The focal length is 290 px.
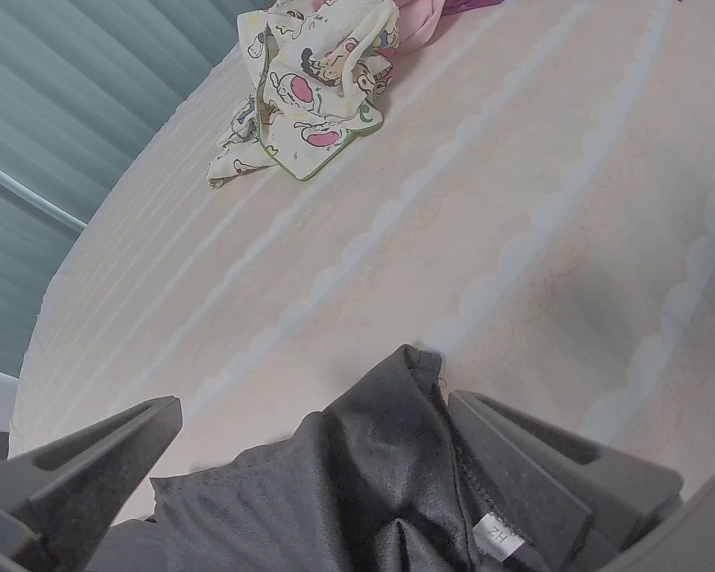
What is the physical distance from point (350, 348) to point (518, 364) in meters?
0.083

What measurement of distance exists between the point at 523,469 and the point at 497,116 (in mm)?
199

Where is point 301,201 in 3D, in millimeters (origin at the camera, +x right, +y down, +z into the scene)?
(-45, -69, 230)

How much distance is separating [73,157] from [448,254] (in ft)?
5.370

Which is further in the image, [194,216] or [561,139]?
[194,216]

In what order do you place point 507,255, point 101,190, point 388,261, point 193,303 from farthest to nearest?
point 101,190 → point 193,303 → point 388,261 → point 507,255

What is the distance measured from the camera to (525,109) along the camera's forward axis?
0.165 m

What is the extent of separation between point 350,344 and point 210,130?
0.512 metres

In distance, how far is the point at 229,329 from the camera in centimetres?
20.9

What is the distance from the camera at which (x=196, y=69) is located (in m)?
0.990

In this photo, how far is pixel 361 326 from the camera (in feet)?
0.535

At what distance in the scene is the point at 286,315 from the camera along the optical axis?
19.0 centimetres

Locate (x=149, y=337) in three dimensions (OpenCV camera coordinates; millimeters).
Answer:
(-217, 60, 262)

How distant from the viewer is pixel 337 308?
17.5 centimetres

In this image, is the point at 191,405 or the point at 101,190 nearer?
the point at 191,405

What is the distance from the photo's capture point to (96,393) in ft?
0.914

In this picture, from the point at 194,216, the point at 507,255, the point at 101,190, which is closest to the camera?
the point at 507,255

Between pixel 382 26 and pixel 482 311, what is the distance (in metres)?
0.220

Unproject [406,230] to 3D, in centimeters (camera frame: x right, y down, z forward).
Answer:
(3.0, -3.2, 17.4)

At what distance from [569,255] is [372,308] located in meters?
0.104

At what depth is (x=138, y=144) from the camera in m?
1.044

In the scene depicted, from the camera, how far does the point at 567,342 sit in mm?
115
